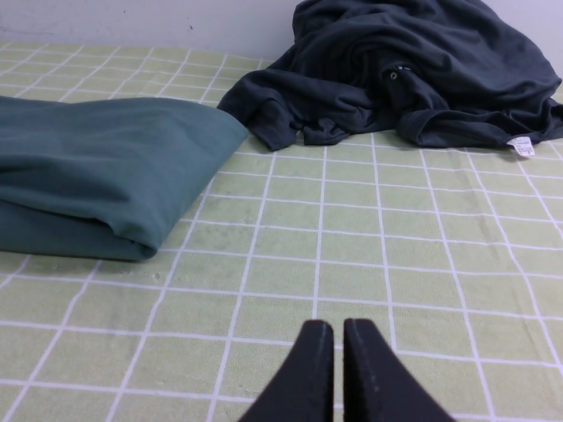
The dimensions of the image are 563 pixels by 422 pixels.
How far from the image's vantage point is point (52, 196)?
1.132 ft

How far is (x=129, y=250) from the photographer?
34.8 cm

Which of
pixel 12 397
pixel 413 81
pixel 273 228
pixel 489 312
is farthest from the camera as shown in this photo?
pixel 413 81

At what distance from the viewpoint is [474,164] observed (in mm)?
493

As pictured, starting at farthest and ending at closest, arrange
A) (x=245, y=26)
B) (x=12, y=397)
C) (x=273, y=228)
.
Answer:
(x=245, y=26) → (x=273, y=228) → (x=12, y=397)

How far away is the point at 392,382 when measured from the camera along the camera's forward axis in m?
0.09

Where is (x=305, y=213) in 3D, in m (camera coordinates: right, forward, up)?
(0.019, 0.417, -0.002)

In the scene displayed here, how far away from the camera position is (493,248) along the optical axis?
38.5 centimetres

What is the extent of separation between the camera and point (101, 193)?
340mm

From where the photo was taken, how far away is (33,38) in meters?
0.74

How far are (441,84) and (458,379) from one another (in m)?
0.34

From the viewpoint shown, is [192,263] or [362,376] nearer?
[362,376]

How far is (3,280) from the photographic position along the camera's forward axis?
13.40 inches

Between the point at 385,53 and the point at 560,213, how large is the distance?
0.23 m

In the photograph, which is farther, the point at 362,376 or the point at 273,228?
the point at 273,228

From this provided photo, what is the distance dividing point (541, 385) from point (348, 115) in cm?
32.4

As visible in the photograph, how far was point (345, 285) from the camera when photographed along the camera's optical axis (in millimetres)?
345

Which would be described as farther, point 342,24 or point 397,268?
point 342,24

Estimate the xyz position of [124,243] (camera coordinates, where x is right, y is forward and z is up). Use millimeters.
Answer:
(-99, 346, -21)

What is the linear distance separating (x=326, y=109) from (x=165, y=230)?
24.4 centimetres

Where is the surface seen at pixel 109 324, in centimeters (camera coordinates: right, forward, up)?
(-9.7, 31.1, -6.5)

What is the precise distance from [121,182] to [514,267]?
27.2 centimetres

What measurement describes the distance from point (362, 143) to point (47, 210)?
298 mm
